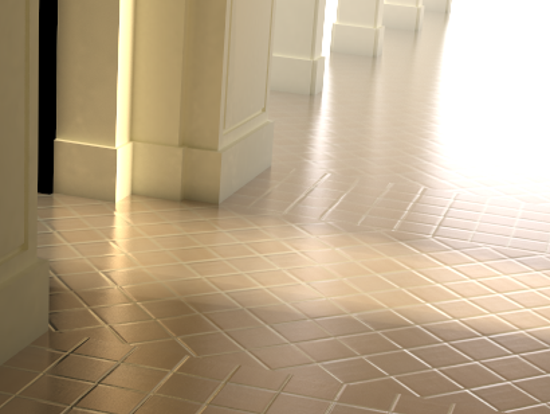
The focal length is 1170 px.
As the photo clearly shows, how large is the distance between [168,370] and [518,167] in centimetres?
626

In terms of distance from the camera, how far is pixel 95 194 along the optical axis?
9.40 m

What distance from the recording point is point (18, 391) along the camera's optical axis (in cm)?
597

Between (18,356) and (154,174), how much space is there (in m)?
3.37

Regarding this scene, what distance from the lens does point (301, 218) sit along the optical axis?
934 centimetres

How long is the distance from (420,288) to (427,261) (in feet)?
2.03

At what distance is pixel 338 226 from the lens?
9.20m

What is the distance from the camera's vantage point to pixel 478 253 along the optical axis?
8798 millimetres

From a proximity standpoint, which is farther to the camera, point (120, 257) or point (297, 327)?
point (120, 257)

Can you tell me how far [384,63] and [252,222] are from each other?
8.86 m

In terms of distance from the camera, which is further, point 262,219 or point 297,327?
point 262,219

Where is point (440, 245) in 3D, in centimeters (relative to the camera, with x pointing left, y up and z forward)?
(-127, -29, 893)

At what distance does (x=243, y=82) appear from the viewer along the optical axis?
32.5 feet

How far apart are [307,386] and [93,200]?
364 cm

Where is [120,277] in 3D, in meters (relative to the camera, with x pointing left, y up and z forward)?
(1.01, -0.46, 7.71)

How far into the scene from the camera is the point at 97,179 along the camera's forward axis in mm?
9364

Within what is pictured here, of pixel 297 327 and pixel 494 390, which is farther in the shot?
pixel 297 327

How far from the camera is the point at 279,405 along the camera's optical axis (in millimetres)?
6019

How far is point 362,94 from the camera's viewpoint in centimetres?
1488

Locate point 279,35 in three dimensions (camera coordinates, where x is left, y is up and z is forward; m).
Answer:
(-0.07, 2.08, 14.52)

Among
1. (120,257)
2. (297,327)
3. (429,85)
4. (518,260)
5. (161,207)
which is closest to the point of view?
(297,327)

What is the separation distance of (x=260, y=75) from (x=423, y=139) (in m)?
2.84

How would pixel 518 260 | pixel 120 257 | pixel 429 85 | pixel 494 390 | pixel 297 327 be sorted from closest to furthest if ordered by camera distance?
pixel 494 390 < pixel 297 327 < pixel 120 257 < pixel 518 260 < pixel 429 85
